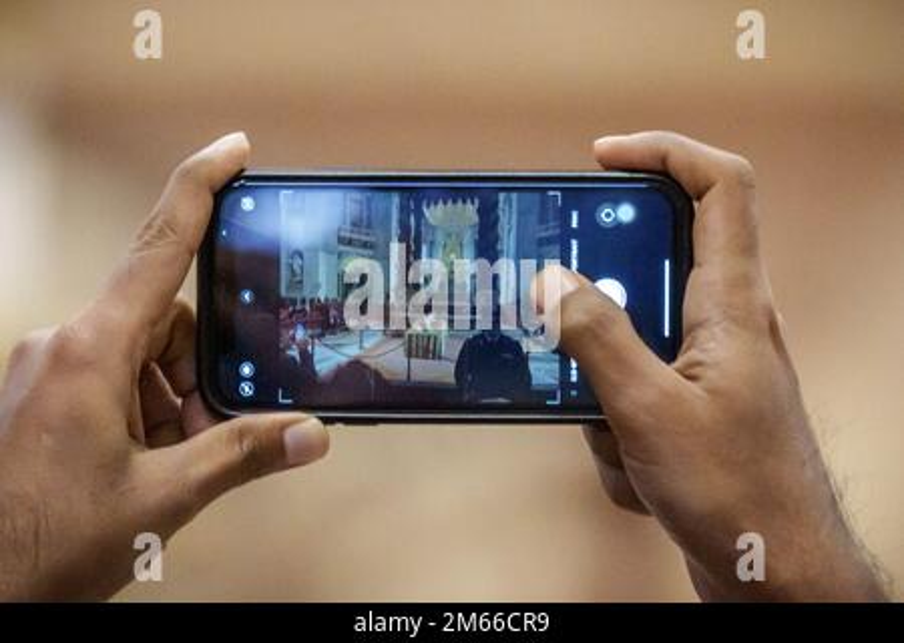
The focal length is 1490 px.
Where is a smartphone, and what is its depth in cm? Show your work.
Pixel: (426, 292)
Edges: (201, 316), (688, 264)
Span in pixels = √((688 − 201)² + (316 − 264)²) = 490 px
Actual span ≈ 15.2 cm
Depth = focal length × actual span / span in pixels = 1490 × 15.2 / 490 = 46.2 cm
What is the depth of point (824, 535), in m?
0.45
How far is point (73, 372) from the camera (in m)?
0.44
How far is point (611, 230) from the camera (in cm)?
46.2
